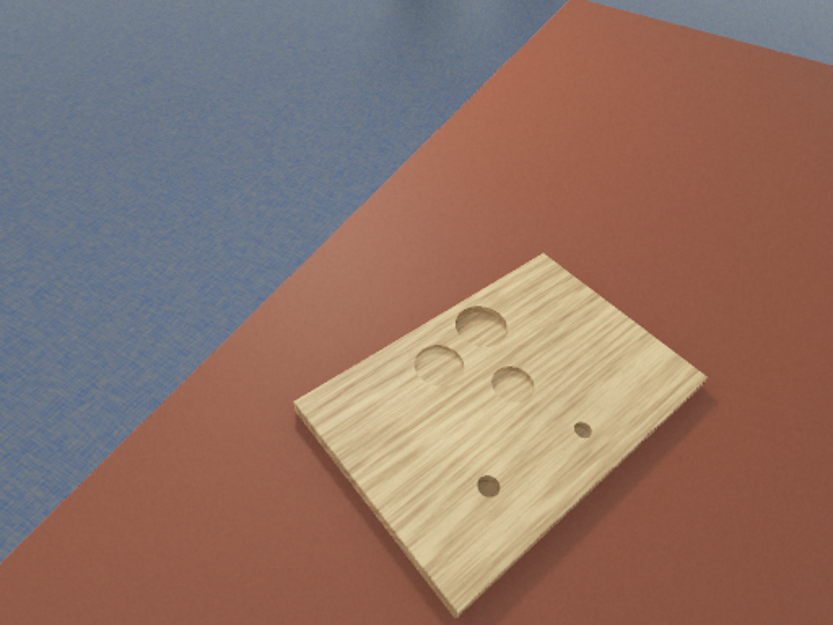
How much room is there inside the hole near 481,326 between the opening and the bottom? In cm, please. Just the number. 0.6
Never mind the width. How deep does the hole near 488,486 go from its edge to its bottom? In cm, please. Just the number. 0.7
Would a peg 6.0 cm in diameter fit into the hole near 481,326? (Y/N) N.
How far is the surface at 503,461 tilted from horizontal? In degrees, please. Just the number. 0
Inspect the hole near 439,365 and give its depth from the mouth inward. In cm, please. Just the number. 0.4
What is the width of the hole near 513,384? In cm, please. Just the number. 2.5
